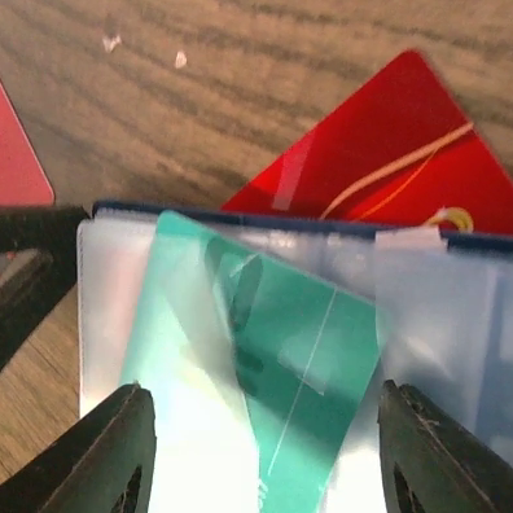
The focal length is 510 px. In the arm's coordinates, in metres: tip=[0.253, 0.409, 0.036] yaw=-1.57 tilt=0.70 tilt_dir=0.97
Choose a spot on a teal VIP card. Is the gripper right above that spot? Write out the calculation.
Teal VIP card: pixel (254, 355)
Going straight down, the gripper lands at: (283, 406)
Offset right in the picture ≈ -0.006 m
Offset up in the picture ≈ 0.009 m
Picture right, in the arm's axes = (cos(yaw), sin(yaw)) = (cos(-1.57), sin(-1.57)) = (0.001, -1.000)
Picture up, in the arm's axes = (-sin(yaw), cos(yaw)) = (1.000, 0.001)
Move = offset right × picture right + offset up × picture up = -0.006 × (0.001, -1.000) + 0.009 × (1.000, 0.001) = (0.009, 0.006) m
New position = tip + move = (0.253, 0.409) + (0.009, 0.006) = (0.262, 0.415) m
Distance to move = √(0.009² + 0.006²) = 0.011 m
Lined up (within 0.02 m)? 0.011 < 0.02, so yes
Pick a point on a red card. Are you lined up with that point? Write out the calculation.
Red card: pixel (395, 156)
Going straight down, the gripper lands at: (283, 406)
Offset right in the picture ≈ 0.017 m
Offset up in the picture ≈ 0.049 m
Picture right, in the arm's axes = (cos(yaw), sin(yaw)) = (cos(-1.57), sin(-1.57)) = (0.001, -1.000)
Picture up, in the arm's axes = (-sin(yaw), cos(yaw)) = (1.000, 0.001)
Move = offset right × picture right + offset up × picture up = 0.017 × (0.001, -1.000) + 0.049 × (1.000, 0.001) = (0.049, -0.017) m
New position = tip + move = (0.253, 0.409) + (0.049, -0.017) = (0.302, 0.392) m
Distance to move = √(0.049² + (-0.017)²) = 0.052 m
Lined up (within 0.02 m)? 0.052 ≥ 0.02, so no
